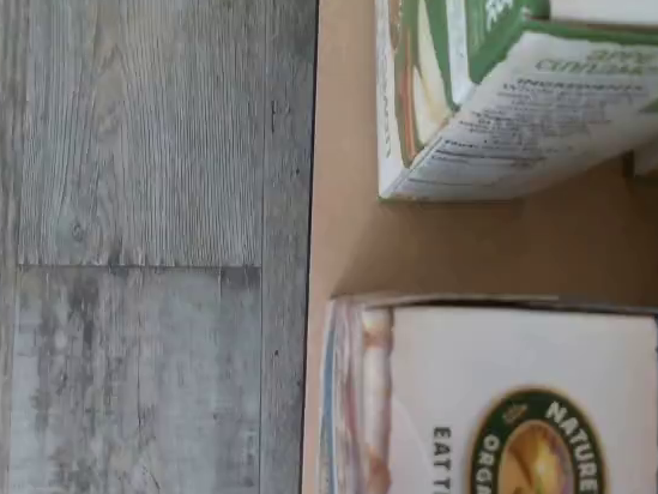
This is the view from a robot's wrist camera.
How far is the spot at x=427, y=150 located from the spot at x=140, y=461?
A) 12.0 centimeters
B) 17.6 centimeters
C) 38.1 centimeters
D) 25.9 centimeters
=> D
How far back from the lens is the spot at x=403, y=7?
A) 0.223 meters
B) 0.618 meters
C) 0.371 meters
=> A
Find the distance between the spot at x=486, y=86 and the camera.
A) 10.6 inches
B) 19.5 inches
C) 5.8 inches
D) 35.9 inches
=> C
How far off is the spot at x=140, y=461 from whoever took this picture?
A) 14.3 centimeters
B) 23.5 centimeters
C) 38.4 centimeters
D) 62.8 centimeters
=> C
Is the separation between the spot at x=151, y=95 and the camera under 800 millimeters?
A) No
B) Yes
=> B
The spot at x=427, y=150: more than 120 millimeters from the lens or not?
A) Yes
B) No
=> A
